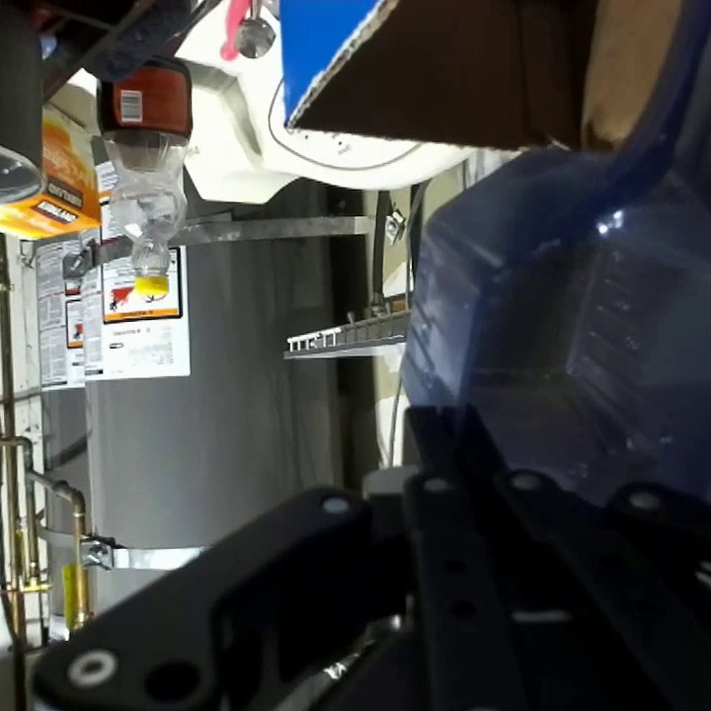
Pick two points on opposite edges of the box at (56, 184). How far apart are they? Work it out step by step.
Real size ~ 15.2 cm
Edge pixels: (15, 235), (90, 143)
Size in the image = sqrt((90 - 15)**2 + (235 - 143)**2) = 119 px
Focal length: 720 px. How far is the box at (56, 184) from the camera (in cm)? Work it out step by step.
Depth = focal length * real size / size in the image = 720 * 15.2 / 119 = 92.0 cm
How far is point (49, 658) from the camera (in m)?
0.085
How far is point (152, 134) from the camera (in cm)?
75.3
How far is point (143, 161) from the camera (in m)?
0.759
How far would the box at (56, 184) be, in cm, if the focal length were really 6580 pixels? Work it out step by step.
Depth = focal length * real size / size in the image = 6580 * 15.2 / 119 = 840.5 cm
